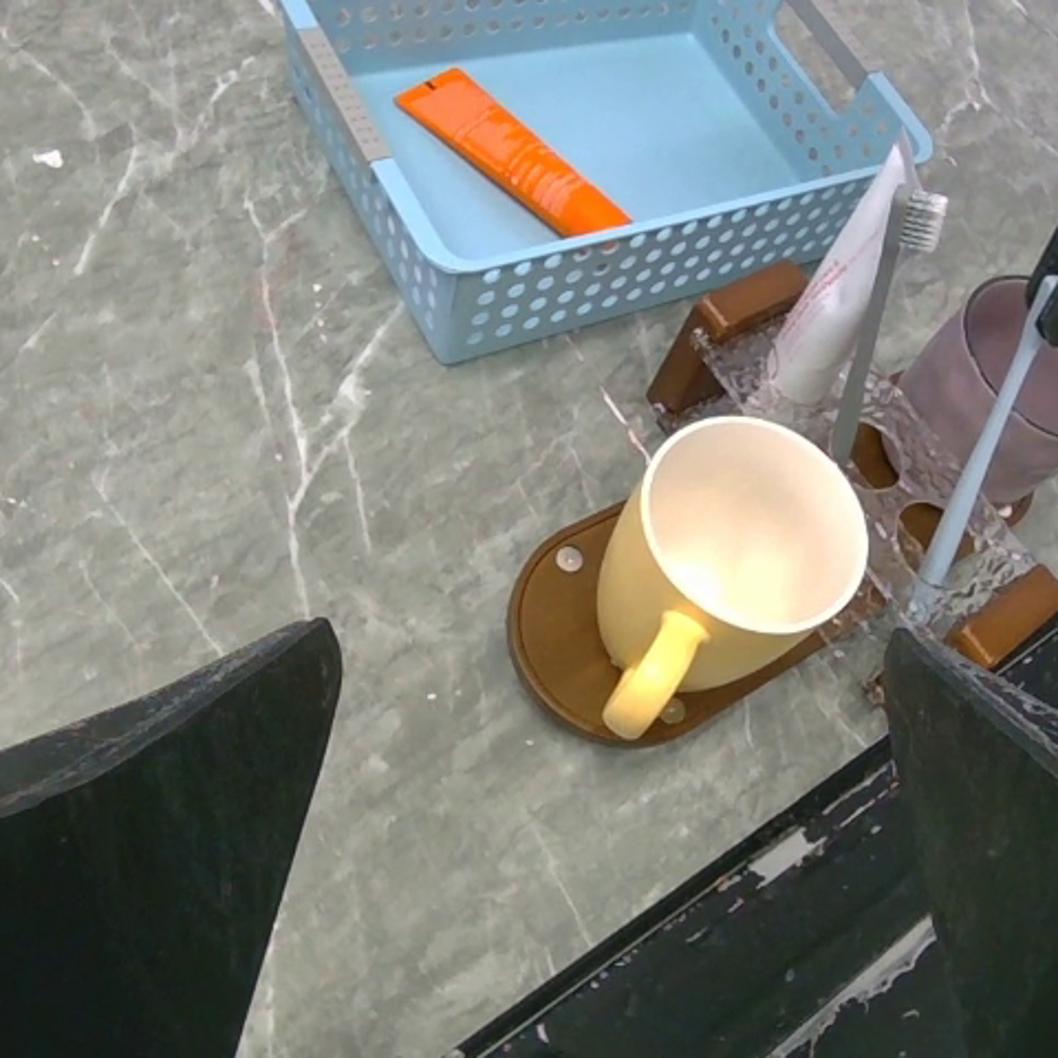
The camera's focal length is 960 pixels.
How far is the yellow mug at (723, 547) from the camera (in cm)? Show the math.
Actual span ~ 10.3 cm
Edges: (597, 617), (846, 479)
Span in pixels = sqrt((846 - 597)**2 + (617 - 479)**2) = 285 px
Depth = focal length * actual span / span in pixels = 960 * 10.3 / 285 = 34.7 cm
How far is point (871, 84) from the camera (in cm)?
52.3
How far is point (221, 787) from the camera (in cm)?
10.9
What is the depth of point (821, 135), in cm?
56.4
